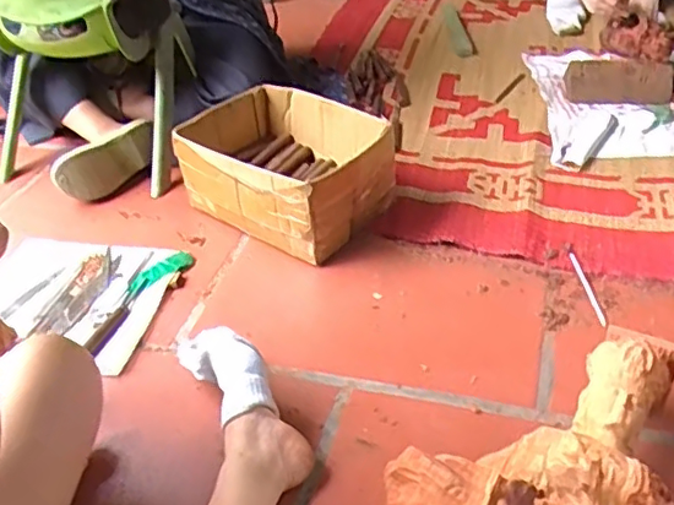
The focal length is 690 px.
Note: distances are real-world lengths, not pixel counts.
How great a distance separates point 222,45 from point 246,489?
3.110 ft

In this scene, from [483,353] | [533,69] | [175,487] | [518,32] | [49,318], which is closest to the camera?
[175,487]

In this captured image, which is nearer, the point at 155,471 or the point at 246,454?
the point at 246,454

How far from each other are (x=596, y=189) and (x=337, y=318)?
1.742ft

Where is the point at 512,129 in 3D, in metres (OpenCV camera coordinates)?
(0.350, -0.245, 1.368)

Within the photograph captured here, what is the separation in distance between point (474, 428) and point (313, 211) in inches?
15.29

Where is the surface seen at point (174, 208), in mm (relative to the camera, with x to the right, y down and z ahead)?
(-310, -83, 1312)

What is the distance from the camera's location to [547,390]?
0.872 m

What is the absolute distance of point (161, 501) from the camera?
2.709 feet

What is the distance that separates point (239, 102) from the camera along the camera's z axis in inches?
49.41

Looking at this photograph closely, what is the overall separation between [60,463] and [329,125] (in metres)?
0.755

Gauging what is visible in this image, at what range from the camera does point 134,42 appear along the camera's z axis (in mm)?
1228

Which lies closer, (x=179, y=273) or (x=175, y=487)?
(x=175, y=487)

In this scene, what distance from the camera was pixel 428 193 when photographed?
1.213 m

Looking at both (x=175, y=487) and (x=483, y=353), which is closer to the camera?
(x=175, y=487)

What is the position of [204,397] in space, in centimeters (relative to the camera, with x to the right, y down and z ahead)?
(-17.9, 19.5, 92.2)

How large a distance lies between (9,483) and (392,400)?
0.456m

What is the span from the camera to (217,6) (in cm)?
138.7

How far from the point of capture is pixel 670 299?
3.193ft

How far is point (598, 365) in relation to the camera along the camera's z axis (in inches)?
30.14

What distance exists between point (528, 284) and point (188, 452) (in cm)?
54.1

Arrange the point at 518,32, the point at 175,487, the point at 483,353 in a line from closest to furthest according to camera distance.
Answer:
the point at 175,487 < the point at 483,353 < the point at 518,32

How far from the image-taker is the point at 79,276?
1.139 meters
